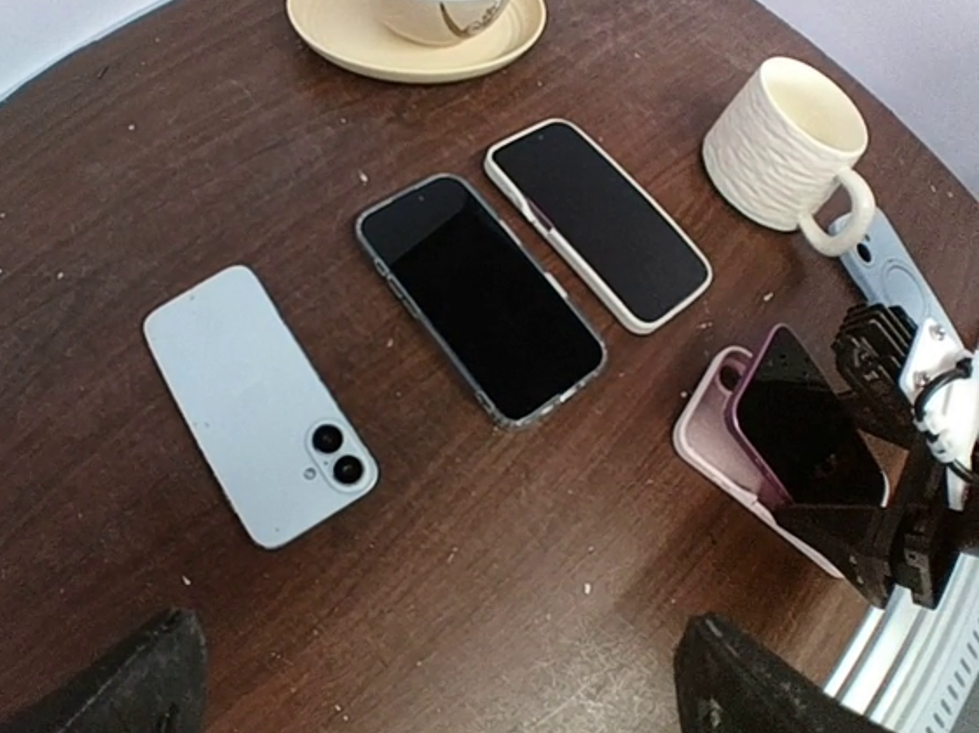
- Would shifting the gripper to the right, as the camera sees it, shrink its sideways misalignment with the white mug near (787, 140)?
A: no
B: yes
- B: yes
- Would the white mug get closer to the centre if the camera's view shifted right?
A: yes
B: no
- A: yes
